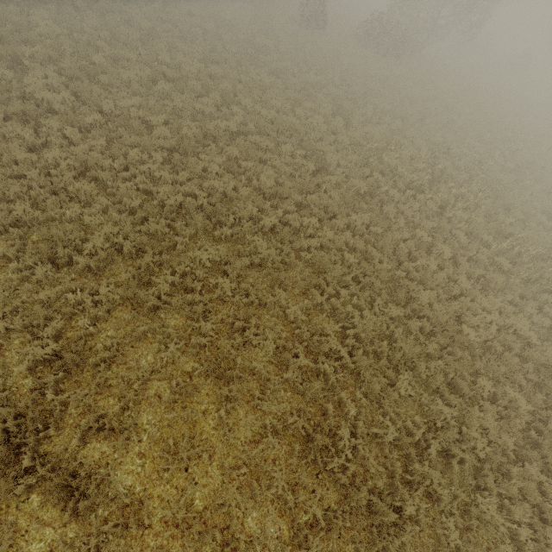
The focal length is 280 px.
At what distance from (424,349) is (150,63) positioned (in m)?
16.9

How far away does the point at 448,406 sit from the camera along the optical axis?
277 inches

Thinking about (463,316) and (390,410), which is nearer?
(390,410)

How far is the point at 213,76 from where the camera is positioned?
48.9ft

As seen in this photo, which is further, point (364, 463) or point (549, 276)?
point (549, 276)

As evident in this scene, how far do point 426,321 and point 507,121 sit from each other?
29582mm

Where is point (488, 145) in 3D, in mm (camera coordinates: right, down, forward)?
(14648, -9003, 19016)

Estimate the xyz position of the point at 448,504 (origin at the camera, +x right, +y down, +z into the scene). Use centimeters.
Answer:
(341, 452, 545)

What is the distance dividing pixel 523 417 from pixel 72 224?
12420mm

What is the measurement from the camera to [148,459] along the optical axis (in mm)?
4918

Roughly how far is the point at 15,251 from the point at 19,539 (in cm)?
544

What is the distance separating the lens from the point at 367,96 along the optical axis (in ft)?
63.6

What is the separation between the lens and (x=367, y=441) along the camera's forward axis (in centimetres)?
604

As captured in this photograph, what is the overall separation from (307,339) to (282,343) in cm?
69

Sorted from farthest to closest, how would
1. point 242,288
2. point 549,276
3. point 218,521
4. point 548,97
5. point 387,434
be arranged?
point 548,97 > point 549,276 > point 242,288 > point 387,434 > point 218,521

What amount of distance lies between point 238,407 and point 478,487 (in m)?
5.53

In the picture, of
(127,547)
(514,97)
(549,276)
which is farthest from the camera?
(514,97)

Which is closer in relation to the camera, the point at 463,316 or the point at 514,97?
the point at 463,316

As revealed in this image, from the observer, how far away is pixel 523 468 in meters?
6.16

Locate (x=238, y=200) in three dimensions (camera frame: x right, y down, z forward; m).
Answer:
(-1.29, -2.60, 9.49)

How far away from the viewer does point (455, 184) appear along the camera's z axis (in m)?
14.0

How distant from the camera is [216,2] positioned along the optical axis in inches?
986

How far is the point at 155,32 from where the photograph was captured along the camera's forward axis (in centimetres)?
1522
